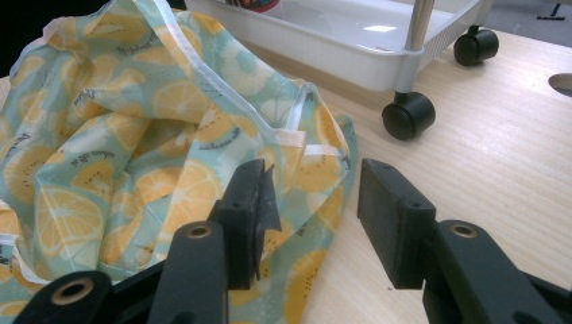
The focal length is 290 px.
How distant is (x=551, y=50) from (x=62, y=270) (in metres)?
0.50

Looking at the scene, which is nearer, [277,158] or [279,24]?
[277,158]

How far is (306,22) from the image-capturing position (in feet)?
1.18

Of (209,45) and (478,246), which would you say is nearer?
(478,246)

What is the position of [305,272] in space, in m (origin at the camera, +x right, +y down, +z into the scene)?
(0.011, 0.059, 0.157)

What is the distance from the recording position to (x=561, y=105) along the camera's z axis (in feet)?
0.89

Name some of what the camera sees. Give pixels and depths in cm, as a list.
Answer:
- bare table (498, 147): 24.1 cm
- bag (135, 135): 23.2 cm

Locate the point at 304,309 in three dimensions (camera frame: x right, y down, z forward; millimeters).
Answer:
(11, 85, 168)

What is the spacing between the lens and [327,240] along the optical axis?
0.17 m

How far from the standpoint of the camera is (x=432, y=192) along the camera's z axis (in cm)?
21.7

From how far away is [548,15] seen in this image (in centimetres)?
185.9

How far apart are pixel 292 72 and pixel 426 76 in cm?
15.0

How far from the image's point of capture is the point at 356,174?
0.24m

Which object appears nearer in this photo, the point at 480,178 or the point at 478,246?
the point at 478,246

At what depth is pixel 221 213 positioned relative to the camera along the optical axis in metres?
0.07

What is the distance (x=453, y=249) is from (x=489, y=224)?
0.558 feet

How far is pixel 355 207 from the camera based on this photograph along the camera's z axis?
0.699 ft

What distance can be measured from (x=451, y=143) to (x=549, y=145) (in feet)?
0.25
